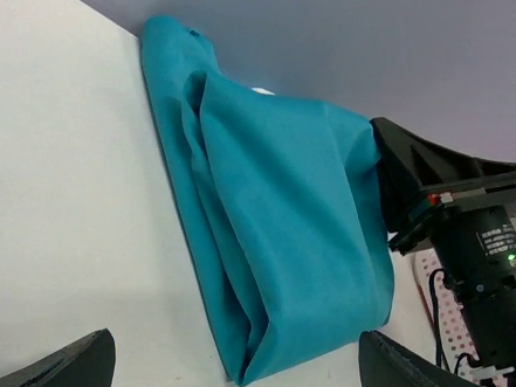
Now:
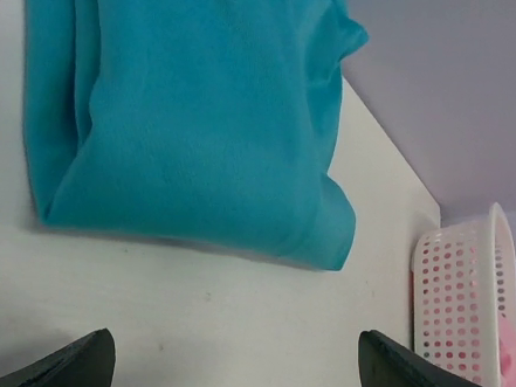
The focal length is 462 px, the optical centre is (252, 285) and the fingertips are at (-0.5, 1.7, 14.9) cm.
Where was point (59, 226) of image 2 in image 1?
[245, 385]
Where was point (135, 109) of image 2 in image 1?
[294, 310]
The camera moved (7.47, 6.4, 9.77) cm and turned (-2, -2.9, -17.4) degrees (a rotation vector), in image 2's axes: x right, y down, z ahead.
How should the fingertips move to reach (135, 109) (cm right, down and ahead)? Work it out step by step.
Match in image 1: (294, 310)
Lens distortion: small
Corrected for the turn = (294, 310) rotated by (2, 2.9, 17.4) degrees = (310, 309)
Disparity in y = 309 - 109 = 200 px
Pixels from centre = 309 - 285 = 24 px
Depth = (focal length · move down - pixels from centre · move ahead) / disparity = (462 · 6.4 - 24 · 9.77) / 200 = (2956.8 - 234.48) / 200 = 2722.32 / 200 = 13.6 cm
Right of the camera = (x - centre x) · depth / focal length = (135 - 252) · 13.6 / 462 = -3.4 cm
Down from the camera = (y - centre y) · depth / focal length = (109 - 285) · 13.6 / 462 = -5.2 cm
Offset = (right, down, depth) - fingertips = (-3.4, -5.2, 13.6) - (-0.5, 1.7, 14.9) = (-2.9, -6.9, -1.3) cm
Would closing now pinch that exact spot? no
